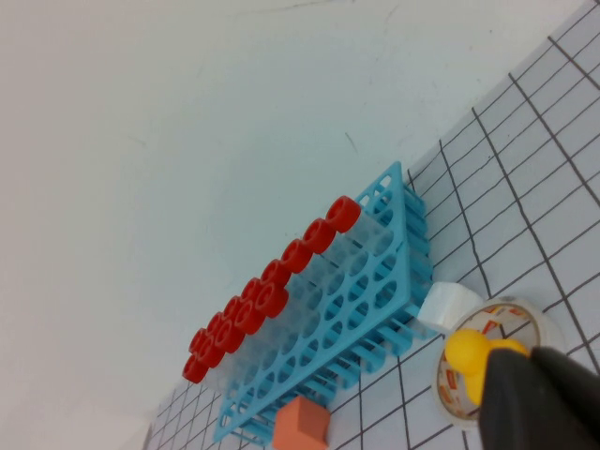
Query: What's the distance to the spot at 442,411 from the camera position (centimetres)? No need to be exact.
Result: Roughly 35 cm.
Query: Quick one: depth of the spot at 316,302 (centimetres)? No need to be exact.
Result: The spot at 316,302 sits about 48 cm away.
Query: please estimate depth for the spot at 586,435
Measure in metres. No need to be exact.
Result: Its depth is about 0.08 m.
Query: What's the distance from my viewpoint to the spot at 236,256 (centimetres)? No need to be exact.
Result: It's about 72 cm away.
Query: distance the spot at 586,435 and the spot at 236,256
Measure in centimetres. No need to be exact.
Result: They're about 65 cm apart.
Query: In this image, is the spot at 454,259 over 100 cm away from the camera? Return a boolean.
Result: false
